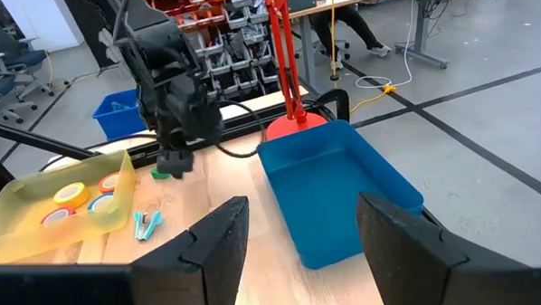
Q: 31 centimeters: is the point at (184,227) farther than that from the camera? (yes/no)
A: yes
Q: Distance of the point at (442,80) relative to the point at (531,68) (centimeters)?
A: 68.8 centimeters
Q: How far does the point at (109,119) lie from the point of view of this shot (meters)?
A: 2.237 meters
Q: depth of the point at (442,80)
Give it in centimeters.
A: 253.4 centimeters
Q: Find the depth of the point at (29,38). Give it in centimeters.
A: 469.1 centimeters
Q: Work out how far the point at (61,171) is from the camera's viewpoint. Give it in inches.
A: 25.2 inches
